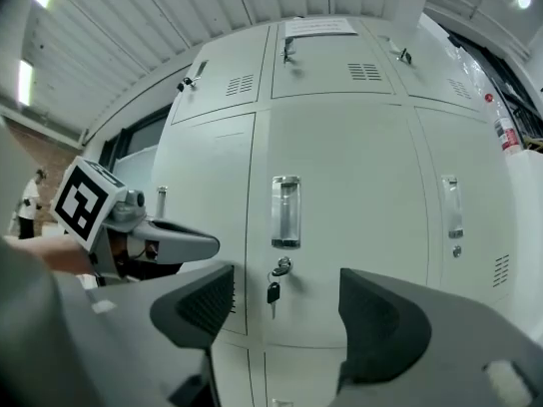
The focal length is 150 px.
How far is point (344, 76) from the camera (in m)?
0.260
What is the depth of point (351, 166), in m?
0.222
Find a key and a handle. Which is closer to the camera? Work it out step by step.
Key: pixel (273, 291), depth ≈ 16.8 cm
Handle: pixel (284, 210), depth ≈ 22.9 cm
Compare the depths: 16.8 < 22.9
Closer: key
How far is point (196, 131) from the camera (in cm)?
30.5
